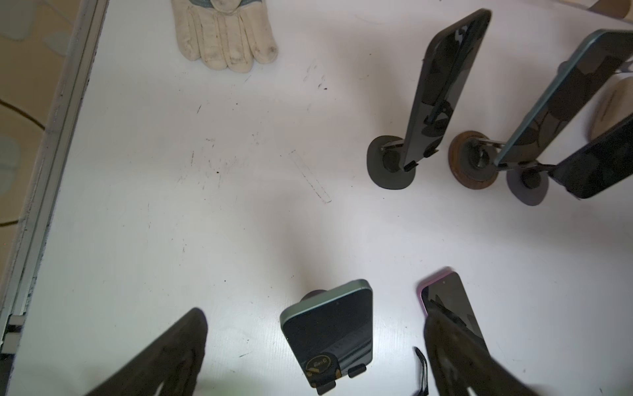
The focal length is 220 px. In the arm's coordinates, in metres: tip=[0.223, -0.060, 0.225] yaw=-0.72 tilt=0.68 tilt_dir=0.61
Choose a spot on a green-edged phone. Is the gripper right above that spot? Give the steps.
Green-edged phone: pixel (328, 332)
Going straight down, the gripper lands at: (285, 267)
Offset right in the image ≈ 0.026 m
Offset up in the image ≈ -0.033 m
Image right, in the arm's axes = (cos(yaw), sin(yaw)) = (cos(-0.72), sin(-0.72)) = (0.752, -0.659)
Image up, in the arm's axes = (-sin(yaw), cos(yaw)) = (0.659, 0.752)
Move = offset right × image right + offset up × image up = 0.026 × (0.752, -0.659) + (-0.033) × (0.659, 0.752) = (-0.002, -0.042) m
Target = tip + move = (0.223, -0.060) + (-0.002, -0.042) = (0.221, -0.102) m
Distance to move = √((-0.002)² + (-0.042)²) = 0.042 m
Lined up (within 0.02 m)? 0.042 ≥ 0.02, so no
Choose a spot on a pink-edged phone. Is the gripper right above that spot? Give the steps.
Pink-edged phone: pixel (449, 297)
Going straight down, the gripper lands at: (285, 267)
Offset right in the image ≈ 0.237 m
Offset up in the image ≈ -0.044 m
Image right, in the arm's axes = (cos(yaw), sin(yaw)) = (cos(-0.72), sin(-0.72)) = (0.752, -0.659)
Image up, in the arm's axes = (-sin(yaw), cos(yaw)) = (0.659, 0.752)
Move = offset right × image right + offset up × image up = 0.237 × (0.752, -0.659) + (-0.044) × (0.659, 0.752) = (0.149, -0.189) m
Target = tip + move = (0.223, -0.060) + (0.149, -0.189) = (0.372, -0.249) m
Distance to move = √(0.149² + (-0.189)²) = 0.241 m
Lined up (within 0.02 m)? 0.241 ≥ 0.02, so no
